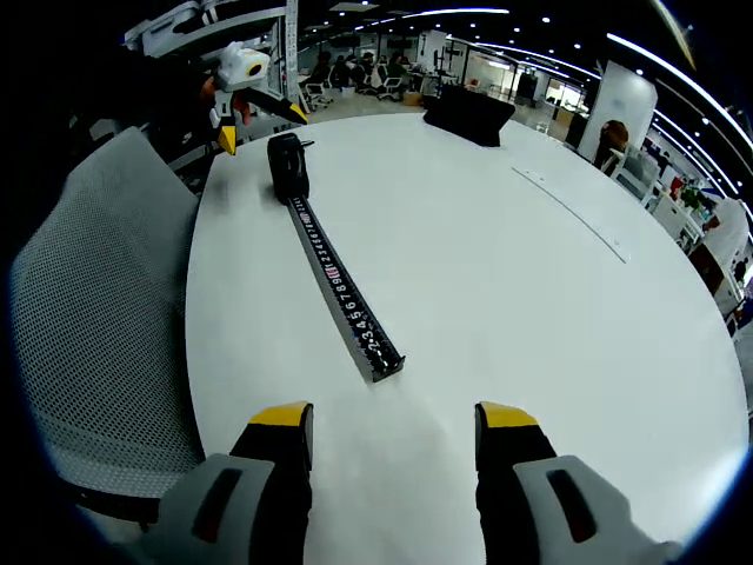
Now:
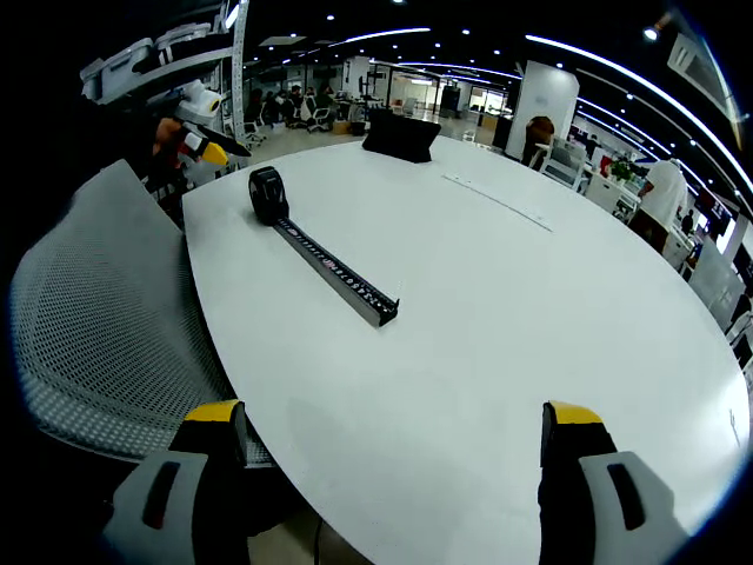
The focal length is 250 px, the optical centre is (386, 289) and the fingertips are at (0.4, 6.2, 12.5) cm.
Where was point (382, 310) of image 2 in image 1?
[381, 362]
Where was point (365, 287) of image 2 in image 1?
[367, 321]
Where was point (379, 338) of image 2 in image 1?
[372, 397]
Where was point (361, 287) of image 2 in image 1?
[363, 319]
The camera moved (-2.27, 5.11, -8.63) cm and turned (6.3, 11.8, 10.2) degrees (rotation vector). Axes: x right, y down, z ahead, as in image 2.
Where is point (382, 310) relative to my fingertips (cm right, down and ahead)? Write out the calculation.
In image 1: (381, 362)
Lens distortion: small
With the camera's turn undone = (381, 362) rotated by (-6.3, -11.8, -10.2) degrees = (344, 399)
Parallax in y = 399 - 310 = 89 px
Pixels from centre = 399 - 289 = 110 px
Depth = (focal length · move down - pixels from centre · move ahead) / parallax = (250 · 5.11 - 110 · (-8.63)) / 89 = (1277.5 - (-949.3)) / 89 = 2226.8 / 89 = 25.0 cm
Right of the camera = (x - centre x) · depth / focal length = (382 - 386) · 25.0 / 250 = -0.4 cm
Down from the camera = (y - centre y) · depth / focal length = (310 - 289) · 25.0 / 250 = 2.1 cm
From the fingertips = (right, down, depth) - fingertips = (-0.4, 2.1, 25.0) - (0.4, 6.2, 12.5) = (-0.8, -4.1, 12.5) cm
Between the fingers? no
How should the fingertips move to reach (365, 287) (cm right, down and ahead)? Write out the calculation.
In image 1: (367, 321)
Lens distortion: small
With the camera's turn undone = (367, 321) rotated by (-6.3, -11.8, -10.2) degrees = (322, 359)
Parallax in y = 359 - 287 = 72 px
Pixels from centre = 359 - 289 = 70 px
Depth = (focal length · move down - pixels from centre · move ahead) / parallax = (250 · 5.11 - 70 · (-8.63)) / 72 = (1277.5 - (-604.1)) / 72 = 1881.6 / 72 = 26.1 cm
Right of the camera = (x - centre x) · depth / focal length = (365 - 386) · 26.1 / 250 = -2.2 cm
Down from the camera = (y - centre y) · depth / focal length = (287 - 289) · 26.1 / 250 = -0.2 cm
From the fingertips = (right, down, depth) - fingertips = (-2.2, -0.2, 26.1) - (0.4, 6.2, 12.5) = (-2.6, -6.4, 13.6) cm
Between the fingers? no
